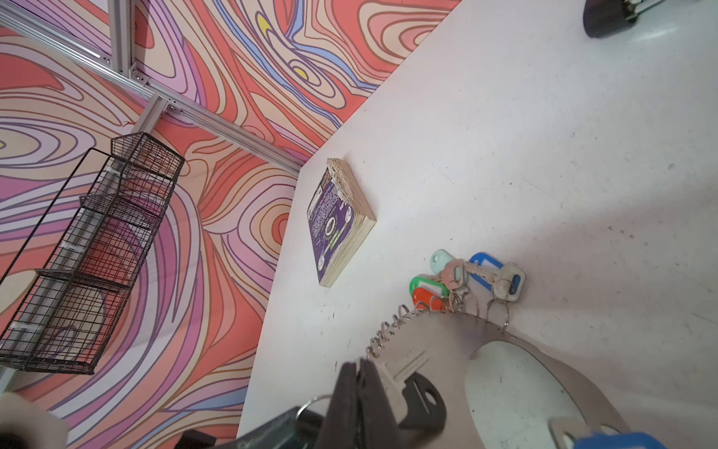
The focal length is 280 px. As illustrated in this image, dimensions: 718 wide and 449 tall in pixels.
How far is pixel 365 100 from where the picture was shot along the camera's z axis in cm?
62.4

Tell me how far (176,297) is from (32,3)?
0.615 metres

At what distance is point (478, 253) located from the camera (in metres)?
0.247

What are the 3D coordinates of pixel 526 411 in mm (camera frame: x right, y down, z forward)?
(107, 111, 185)

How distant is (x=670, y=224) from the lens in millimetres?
158

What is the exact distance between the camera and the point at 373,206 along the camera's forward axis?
0.421 meters

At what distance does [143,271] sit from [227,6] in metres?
0.515

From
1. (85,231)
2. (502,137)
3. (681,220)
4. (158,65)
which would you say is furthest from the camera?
(158,65)

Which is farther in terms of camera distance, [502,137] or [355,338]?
[355,338]

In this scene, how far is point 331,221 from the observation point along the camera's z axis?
0.455m

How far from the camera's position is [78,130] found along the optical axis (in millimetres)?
570

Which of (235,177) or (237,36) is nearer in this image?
(237,36)

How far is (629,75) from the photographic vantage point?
0.197m

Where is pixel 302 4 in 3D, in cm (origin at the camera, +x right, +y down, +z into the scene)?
(-9.9, -36.3, 48.2)

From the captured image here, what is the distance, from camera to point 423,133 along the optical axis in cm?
37.6

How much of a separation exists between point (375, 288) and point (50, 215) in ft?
2.012

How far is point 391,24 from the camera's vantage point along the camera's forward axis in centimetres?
48.4

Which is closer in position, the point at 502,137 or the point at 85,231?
the point at 502,137

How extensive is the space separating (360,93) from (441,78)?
26.6 cm

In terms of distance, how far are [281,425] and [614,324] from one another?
184 mm

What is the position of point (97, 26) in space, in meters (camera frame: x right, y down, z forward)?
(-0.538, -0.384, 0.558)

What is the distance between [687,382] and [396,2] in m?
0.530

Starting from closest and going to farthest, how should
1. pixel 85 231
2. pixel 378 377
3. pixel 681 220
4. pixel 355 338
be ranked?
pixel 378 377, pixel 681 220, pixel 355 338, pixel 85 231
